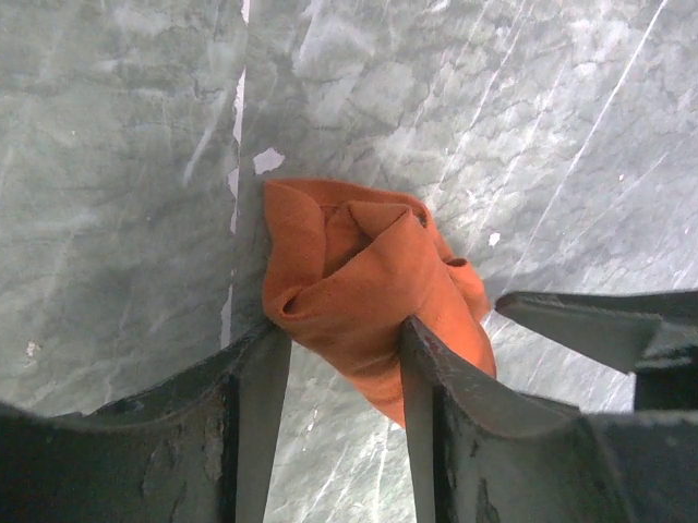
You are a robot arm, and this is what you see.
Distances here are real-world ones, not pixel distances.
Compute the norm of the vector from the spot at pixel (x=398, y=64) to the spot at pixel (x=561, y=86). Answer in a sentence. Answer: distance from the spot at pixel (x=398, y=64) to the spot at pixel (x=561, y=86) is roughly 85 mm
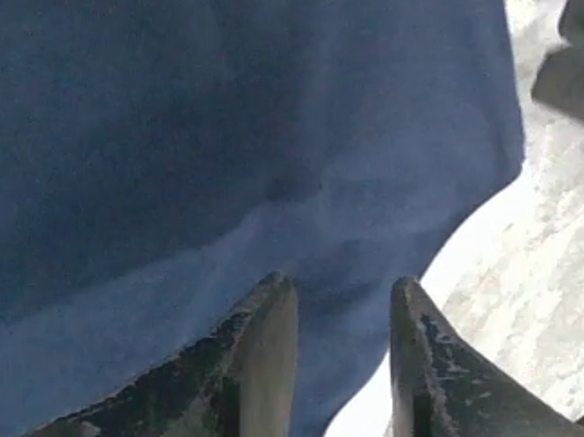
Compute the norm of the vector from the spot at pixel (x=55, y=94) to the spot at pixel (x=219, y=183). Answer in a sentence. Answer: distance from the spot at pixel (x=55, y=94) to the spot at pixel (x=219, y=183) is roughly 39 mm
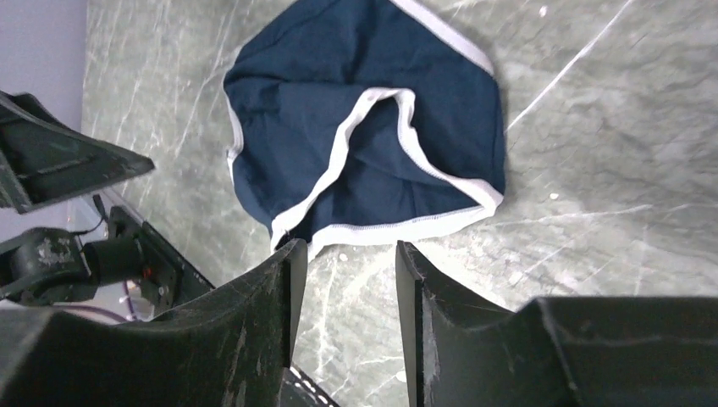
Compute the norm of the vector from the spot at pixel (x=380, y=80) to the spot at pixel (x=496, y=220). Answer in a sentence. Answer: distance from the spot at pixel (x=380, y=80) to the spot at pixel (x=496, y=220) is roughly 132 mm
